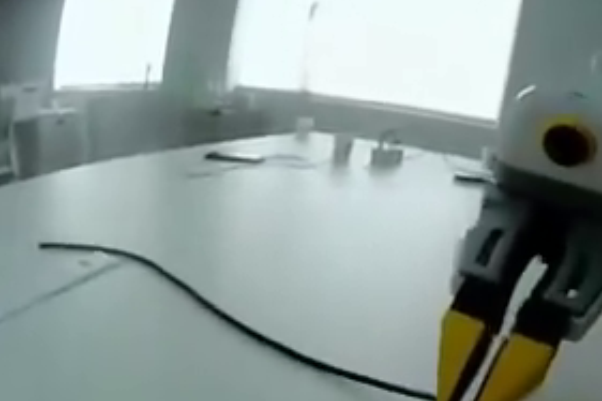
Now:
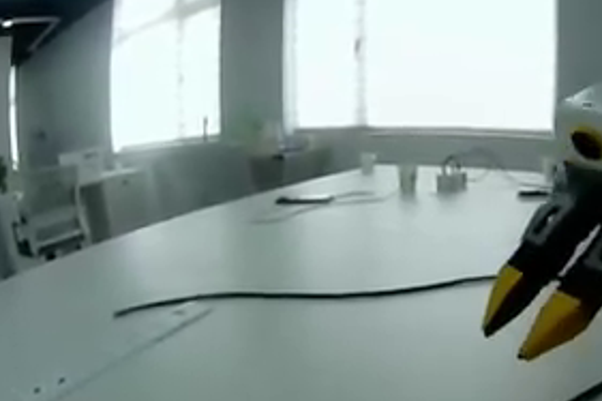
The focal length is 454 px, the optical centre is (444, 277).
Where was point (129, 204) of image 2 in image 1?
[61, 145]
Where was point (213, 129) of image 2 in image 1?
[154, 77]
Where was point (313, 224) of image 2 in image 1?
[240, 183]
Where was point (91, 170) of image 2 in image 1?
[28, 105]
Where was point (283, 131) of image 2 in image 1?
[224, 87]
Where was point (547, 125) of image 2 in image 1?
[491, 114]
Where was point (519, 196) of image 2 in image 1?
[455, 179]
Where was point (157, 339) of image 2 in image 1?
[61, 291]
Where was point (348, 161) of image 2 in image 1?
[284, 125]
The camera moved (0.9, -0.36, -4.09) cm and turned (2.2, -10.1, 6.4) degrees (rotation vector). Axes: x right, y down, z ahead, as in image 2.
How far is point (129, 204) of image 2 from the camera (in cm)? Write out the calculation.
In image 1: (61, 145)
Lens distortion: too large to triangulate
Estimated depth ≈ 298.6 cm
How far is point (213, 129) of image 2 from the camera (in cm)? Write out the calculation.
In image 1: (154, 77)
Lens distortion: too large to triangulate
Estimated depth ≈ 307.2 cm
